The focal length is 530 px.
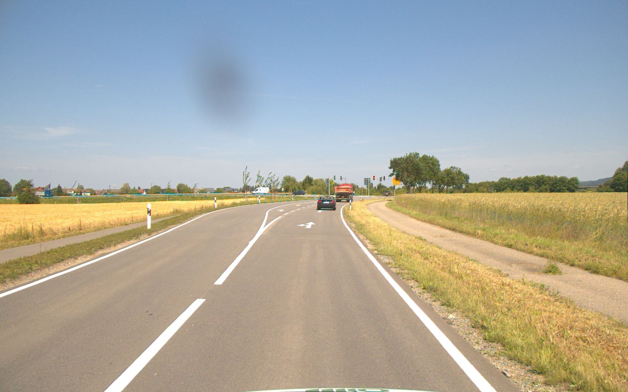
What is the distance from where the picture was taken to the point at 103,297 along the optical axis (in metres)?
7.66

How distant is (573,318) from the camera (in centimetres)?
671

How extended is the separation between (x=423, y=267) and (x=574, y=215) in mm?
9626

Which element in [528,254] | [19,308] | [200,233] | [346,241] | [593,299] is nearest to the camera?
[19,308]

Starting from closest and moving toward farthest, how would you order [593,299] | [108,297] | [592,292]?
[108,297] < [593,299] < [592,292]

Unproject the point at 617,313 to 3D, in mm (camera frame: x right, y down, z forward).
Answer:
(4194, 1620, 7426)

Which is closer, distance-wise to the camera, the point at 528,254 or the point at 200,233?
the point at 528,254

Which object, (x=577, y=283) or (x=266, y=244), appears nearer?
(x=577, y=283)

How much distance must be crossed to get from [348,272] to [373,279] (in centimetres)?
76

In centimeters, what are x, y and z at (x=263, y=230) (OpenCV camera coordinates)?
(-228, 144, 2140)

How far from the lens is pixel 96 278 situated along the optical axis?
9058mm

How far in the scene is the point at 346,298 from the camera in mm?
7607

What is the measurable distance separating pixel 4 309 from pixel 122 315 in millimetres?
1659

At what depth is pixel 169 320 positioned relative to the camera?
6.23 metres

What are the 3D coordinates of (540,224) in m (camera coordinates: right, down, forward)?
(8.50, 1.17, 20.24)

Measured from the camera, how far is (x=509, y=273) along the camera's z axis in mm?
11308

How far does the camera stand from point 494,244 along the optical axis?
1802 centimetres

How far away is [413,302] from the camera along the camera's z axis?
748cm

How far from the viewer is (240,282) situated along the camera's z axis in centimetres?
895

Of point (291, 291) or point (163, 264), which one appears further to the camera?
point (163, 264)

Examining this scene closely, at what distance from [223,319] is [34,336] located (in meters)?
2.01

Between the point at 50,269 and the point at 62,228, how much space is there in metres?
22.1

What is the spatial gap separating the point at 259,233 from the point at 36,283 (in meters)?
11.3
